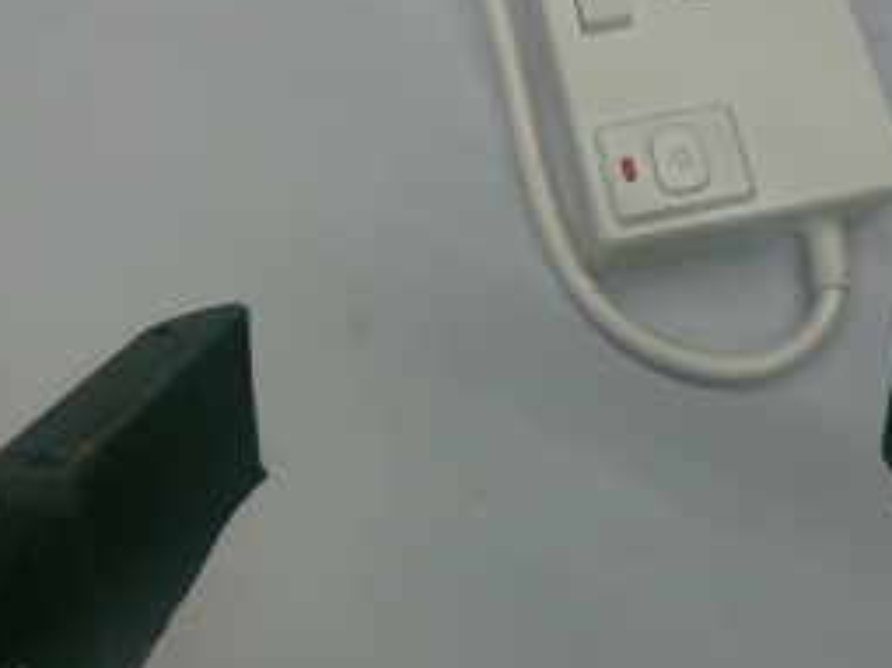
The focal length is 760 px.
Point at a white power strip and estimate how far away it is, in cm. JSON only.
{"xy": [715, 75], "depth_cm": 20.8}
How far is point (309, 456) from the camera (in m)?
0.21
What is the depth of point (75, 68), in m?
0.24
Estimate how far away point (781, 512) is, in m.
0.20
